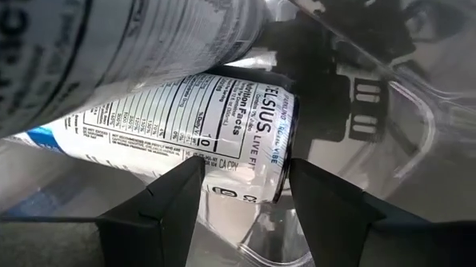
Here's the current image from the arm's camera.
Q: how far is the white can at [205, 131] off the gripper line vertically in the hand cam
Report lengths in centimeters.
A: Up by 1.8 cm.
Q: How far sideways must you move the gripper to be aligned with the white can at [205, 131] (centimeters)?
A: Left by 1.7 cm.
